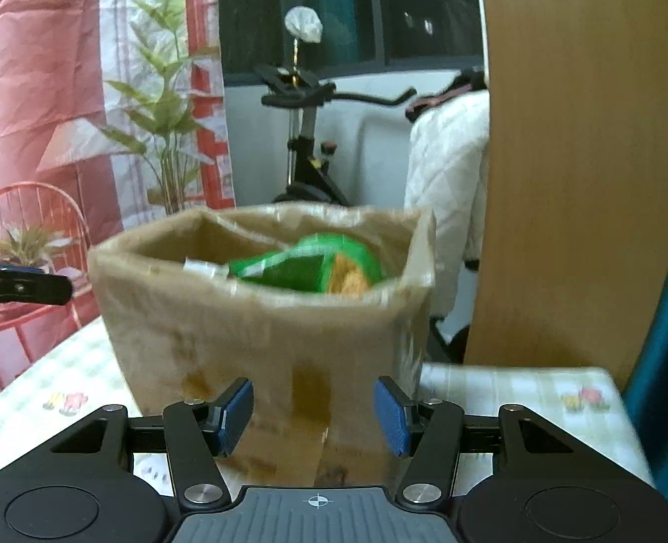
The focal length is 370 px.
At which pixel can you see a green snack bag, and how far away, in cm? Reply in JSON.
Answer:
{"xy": [301, 269], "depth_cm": 29.2}

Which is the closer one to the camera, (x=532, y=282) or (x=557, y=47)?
(x=557, y=47)

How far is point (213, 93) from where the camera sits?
1.081 meters

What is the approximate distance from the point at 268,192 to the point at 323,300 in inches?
58.37

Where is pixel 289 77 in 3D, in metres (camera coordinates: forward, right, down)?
(1.272, -0.160, -0.735)

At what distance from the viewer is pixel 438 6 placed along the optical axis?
3.927 feet

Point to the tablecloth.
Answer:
(530, 398)

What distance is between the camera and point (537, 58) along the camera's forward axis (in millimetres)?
422

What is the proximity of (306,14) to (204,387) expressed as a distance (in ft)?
5.999

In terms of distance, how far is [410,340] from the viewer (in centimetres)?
23.1

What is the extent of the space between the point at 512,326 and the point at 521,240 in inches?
6.10

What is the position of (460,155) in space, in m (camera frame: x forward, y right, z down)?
(0.704, 0.258, -0.239)

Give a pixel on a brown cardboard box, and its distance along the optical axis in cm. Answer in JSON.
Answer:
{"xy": [256, 338], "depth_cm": 24.6}

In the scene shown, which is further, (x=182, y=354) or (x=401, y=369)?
(x=182, y=354)

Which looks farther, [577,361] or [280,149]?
[280,149]

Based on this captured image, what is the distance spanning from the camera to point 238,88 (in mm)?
1471

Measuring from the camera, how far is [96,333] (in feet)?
1.965

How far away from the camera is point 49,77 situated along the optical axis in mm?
695

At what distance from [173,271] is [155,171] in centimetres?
93.4

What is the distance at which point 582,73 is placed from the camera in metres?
0.383
